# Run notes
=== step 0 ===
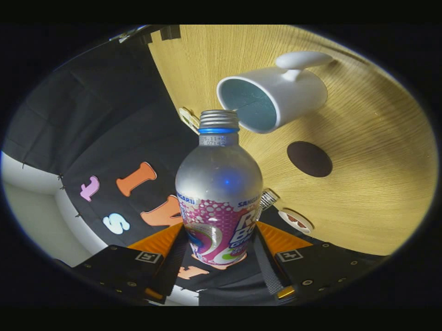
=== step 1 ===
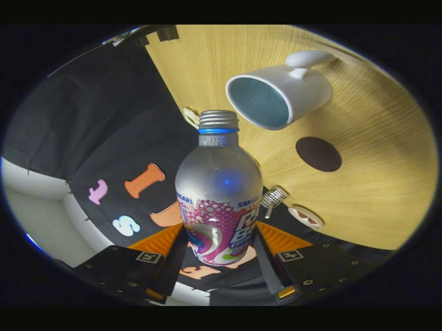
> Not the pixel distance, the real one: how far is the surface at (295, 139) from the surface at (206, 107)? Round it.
approximately 27 centimetres
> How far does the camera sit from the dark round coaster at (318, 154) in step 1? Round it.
approximately 19 centimetres
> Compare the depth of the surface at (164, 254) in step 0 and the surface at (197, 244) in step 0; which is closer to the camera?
the surface at (164, 254) in step 0
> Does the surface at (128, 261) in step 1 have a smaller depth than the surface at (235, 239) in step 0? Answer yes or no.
yes
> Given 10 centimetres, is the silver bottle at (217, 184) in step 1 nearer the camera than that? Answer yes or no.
yes
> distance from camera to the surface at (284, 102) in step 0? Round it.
approximately 9 centimetres
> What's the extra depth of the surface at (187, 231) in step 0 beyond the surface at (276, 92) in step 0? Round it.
approximately 3 centimetres
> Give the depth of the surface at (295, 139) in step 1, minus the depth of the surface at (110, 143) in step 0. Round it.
-37 centimetres
